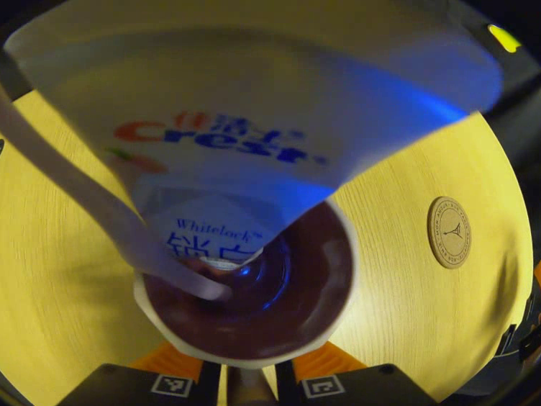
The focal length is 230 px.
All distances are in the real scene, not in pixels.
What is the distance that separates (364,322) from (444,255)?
0.132 meters

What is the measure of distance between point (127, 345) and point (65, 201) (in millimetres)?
141

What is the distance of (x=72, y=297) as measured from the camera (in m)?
0.114

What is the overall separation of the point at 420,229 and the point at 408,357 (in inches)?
6.17

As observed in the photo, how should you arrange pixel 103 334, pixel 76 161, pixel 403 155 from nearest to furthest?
pixel 103 334 < pixel 76 161 < pixel 403 155

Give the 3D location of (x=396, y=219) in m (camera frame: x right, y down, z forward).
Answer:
(0.121, 0.015, 0.196)

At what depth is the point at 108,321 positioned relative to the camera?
11.7 centimetres

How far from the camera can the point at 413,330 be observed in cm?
16.6

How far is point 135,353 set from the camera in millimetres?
113

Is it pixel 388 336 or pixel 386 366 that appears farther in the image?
pixel 388 336

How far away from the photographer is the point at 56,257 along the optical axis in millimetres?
120

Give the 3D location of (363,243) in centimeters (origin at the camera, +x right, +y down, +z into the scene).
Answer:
(7.9, 3.7, 18.0)

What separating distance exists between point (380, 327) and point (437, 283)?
9.3cm

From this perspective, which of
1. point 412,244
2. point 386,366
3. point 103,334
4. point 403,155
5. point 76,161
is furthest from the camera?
point 403,155

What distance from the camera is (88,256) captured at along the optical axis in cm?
12.9

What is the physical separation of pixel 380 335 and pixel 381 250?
0.091 m

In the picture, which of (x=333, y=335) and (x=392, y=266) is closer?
(x=333, y=335)

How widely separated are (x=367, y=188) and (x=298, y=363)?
170mm

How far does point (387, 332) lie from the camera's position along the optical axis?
0.161 meters

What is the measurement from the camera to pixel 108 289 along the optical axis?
12.6 centimetres

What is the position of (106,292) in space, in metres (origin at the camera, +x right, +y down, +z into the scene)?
(-0.119, 0.073, 0.125)

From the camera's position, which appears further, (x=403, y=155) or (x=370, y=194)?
(x=403, y=155)

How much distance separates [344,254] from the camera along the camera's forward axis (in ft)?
0.266
